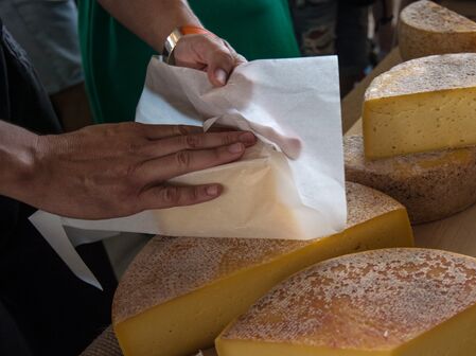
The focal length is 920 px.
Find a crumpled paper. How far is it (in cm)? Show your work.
Position in the image: (266, 168)
Edges: (46, 236), (338, 116)
Size in the image = √((338 − 46)² + (236 − 116)²) = 316 px
Physical size ≈ 31.8 cm
Distance from the camera = focal length × physical size / size in the image = 920 × 31.8 / 316 = 92.6 cm
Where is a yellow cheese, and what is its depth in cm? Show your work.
Position in the image: (229, 279)
Edges: (115, 325), (403, 207)
Size in the image = √((403 − 115)² + (325 − 207)²) = 311 px
Physical size ≈ 32.1 cm
Distance from the camera = focal length × physical size / size in the image = 920 × 32.1 / 311 = 95.0 cm
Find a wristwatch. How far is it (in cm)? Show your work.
Position in the image: (177, 37)
Edges: (162, 54), (199, 27)
Size in the image = √((199 − 162)² + (54 − 27)²) = 46 px
Physical size ≈ 5.5 cm
Distance from the camera = focal length × physical size / size in the image = 920 × 5.5 / 46 = 110.0 cm
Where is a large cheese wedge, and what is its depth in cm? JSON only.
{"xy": [376, 332], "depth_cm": 83.7}
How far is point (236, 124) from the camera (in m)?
0.923
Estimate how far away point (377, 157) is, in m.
1.090
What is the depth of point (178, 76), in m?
1.004
